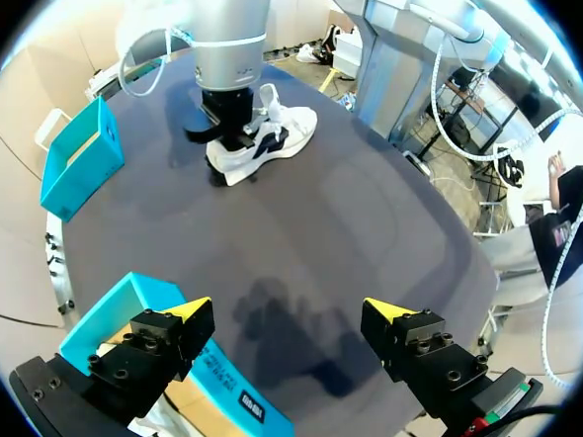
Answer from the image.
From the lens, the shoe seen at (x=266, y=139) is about 16.1 inches away.
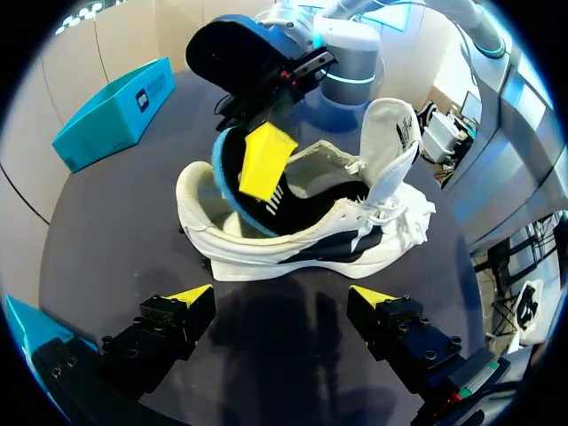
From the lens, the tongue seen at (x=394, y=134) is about 3.9 inches away.
